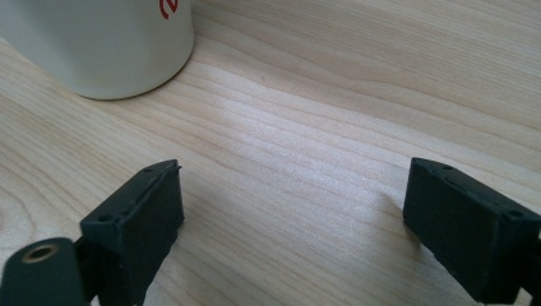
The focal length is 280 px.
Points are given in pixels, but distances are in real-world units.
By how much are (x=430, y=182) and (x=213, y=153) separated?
7.4 cm

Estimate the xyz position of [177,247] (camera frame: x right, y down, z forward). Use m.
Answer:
(-0.030, 0.031, 0.090)

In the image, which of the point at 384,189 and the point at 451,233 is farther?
the point at 384,189

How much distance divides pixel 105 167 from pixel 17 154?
1.41 inches

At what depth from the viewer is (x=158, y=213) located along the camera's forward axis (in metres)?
0.067

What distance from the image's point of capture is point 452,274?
0.067 m

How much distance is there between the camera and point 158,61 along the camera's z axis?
11.3cm

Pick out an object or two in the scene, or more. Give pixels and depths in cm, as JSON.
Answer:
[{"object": "lidded cup", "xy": [96, 43], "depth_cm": 9.4}]

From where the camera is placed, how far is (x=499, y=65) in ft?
0.438

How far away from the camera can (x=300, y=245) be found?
0.300ft

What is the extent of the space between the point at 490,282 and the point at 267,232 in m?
0.059

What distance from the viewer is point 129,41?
9.9cm

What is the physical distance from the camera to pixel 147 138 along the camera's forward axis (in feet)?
0.364

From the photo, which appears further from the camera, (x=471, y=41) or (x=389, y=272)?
(x=471, y=41)

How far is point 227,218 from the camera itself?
96mm

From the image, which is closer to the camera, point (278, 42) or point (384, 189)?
point (384, 189)

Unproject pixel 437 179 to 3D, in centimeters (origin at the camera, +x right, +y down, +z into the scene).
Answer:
(4.3, 0.7, 7.1)
